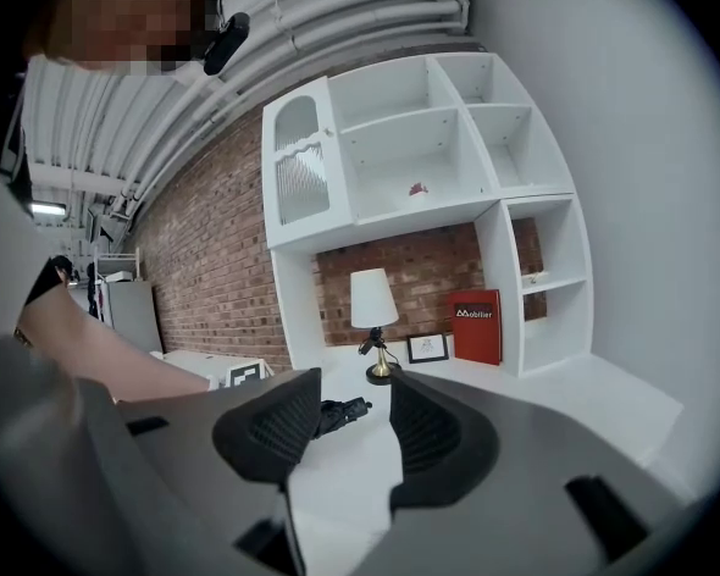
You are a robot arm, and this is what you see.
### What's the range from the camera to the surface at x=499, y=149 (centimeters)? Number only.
56.0

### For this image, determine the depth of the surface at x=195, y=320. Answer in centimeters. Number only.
121.8

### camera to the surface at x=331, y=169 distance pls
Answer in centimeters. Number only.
48.1

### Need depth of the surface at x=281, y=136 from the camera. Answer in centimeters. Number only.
52.5

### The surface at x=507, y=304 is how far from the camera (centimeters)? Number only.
47.7

